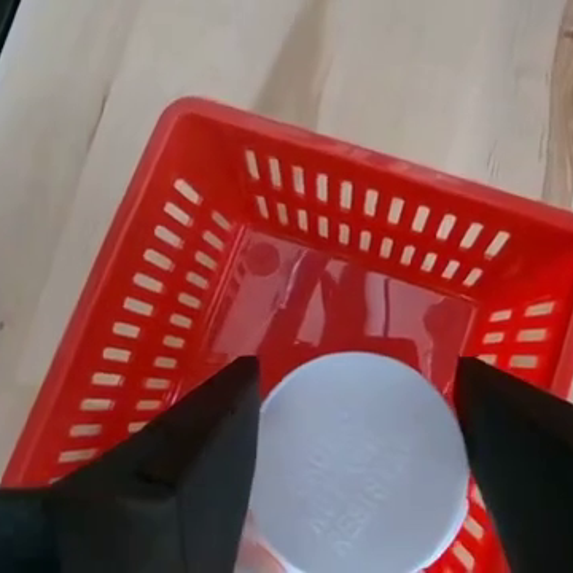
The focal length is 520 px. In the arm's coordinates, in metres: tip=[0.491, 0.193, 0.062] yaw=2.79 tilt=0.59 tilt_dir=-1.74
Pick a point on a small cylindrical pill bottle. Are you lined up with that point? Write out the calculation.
Small cylindrical pill bottle: pixel (358, 463)
Where the gripper would land: (366, 375)
Error right in the image ≈ 0.000 m
Error up in the image ≈ -0.014 m
Image right, in the arm's axes = (cos(yaw), sin(yaw)) = (cos(2.79), sin(2.79)) = (-0.939, 0.344)
Image up, in the arm's axes = (-sin(yaw), cos(yaw)) = (-0.344, -0.939)
Move = error right × image right + error up × image up = 0.000 × (-0.939, 0.344) + (-0.014) × (-0.344, -0.939) = (0.005, 0.013) m
Goal = tip + move = (0.491, 0.193) + (0.005, 0.013) = (0.496, 0.206) m
Length of the move = √(0.005² + 0.013²) = 0.014 m
Lined up (within 0.02 m)? 0.014 < 0.02, so yes
